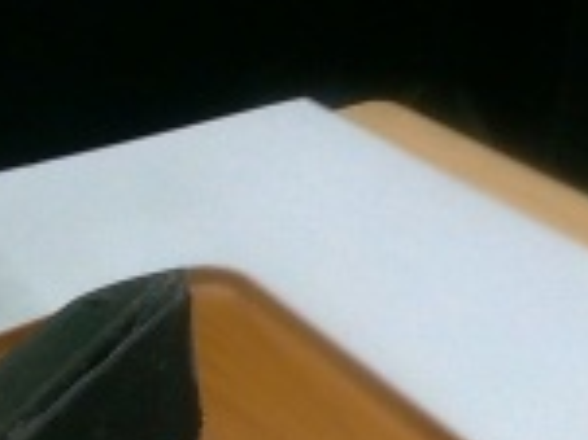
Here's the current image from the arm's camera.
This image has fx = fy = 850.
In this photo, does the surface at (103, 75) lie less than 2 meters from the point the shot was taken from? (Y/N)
Y.
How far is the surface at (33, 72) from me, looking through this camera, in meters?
1.232 meters.
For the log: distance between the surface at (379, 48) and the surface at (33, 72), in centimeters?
71.6 centimeters.
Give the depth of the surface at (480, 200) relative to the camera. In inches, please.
25.0 inches.
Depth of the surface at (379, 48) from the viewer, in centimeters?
170.9 centimeters.
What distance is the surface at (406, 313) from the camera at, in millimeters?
508 millimeters.
